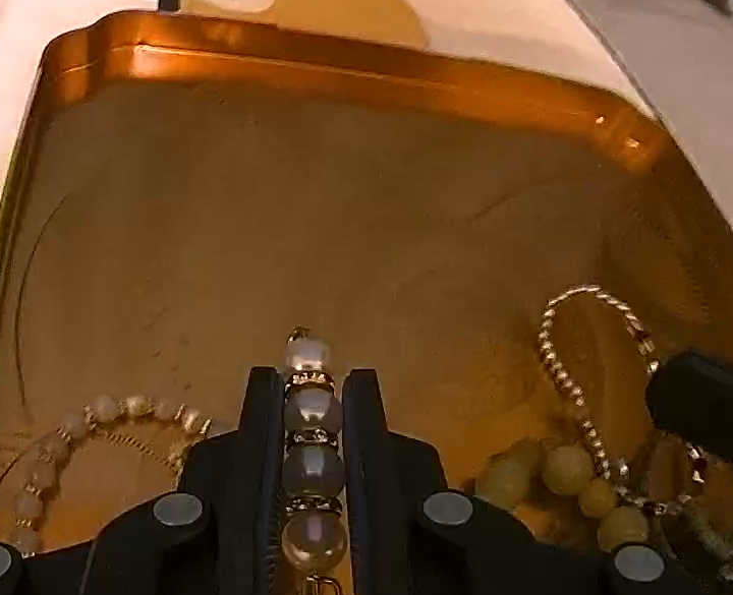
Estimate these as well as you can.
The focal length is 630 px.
Operator: which one is more distant the spot at pixel (125, 166) or the orange tray at (369, 70)
Robot: The orange tray at (369, 70).
Operator: Can you tell me whether the spot at pixel (89, 378) or the spot at pixel (374, 108) is closer to the camera?
Robot: The spot at pixel (89, 378).
Operator: What's the straight distance from the orange tray at (369, 70) over to the spot at pixel (531, 475)? A rough figure will do. Say it as you would aloud.
Robot: Sixteen centimetres.
Operator: In the actual world, the spot at pixel (400, 421) is how far from the spot at pixel (125, 166)? A rough figure will do. Say it as you would aloud.
Robot: Eleven centimetres.
